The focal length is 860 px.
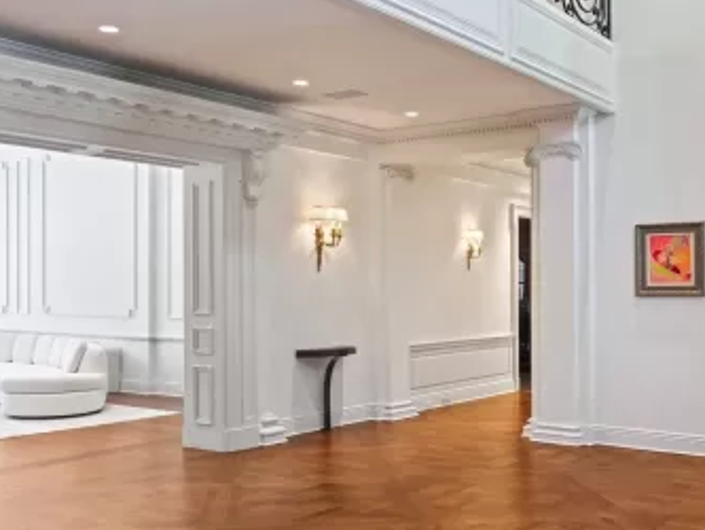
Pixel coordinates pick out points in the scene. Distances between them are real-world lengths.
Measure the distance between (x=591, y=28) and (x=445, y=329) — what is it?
3909 millimetres

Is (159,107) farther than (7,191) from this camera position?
No

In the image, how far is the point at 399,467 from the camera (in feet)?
20.7

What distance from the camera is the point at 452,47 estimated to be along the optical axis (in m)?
5.22

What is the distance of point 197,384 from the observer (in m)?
7.26

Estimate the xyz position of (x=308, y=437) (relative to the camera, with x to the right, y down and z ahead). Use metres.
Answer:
(-0.38, 1.53, 7.68)

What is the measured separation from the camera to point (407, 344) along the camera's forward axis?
8915 millimetres

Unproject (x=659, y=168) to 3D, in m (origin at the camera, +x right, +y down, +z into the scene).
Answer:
(2.55, -0.80, 6.94)

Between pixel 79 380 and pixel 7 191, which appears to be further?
pixel 7 191

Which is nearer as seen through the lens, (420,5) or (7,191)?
(420,5)

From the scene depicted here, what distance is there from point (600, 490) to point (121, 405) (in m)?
6.13

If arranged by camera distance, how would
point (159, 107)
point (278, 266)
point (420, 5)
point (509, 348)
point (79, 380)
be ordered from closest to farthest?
point (420, 5) < point (159, 107) < point (278, 266) < point (79, 380) < point (509, 348)

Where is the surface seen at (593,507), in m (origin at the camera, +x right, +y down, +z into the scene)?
(1.45, 1.45, 5.02)

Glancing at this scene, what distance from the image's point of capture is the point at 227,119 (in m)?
6.84

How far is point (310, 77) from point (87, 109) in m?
1.54

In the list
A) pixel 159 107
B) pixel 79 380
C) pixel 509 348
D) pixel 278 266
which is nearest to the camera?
pixel 159 107

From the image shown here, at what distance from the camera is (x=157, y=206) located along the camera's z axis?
33.9ft

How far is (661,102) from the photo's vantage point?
22.7ft

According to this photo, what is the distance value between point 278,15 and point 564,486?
345cm

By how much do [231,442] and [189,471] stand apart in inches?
31.4

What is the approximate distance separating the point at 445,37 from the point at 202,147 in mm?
2652

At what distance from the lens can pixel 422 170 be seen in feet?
30.3

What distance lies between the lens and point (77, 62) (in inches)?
234
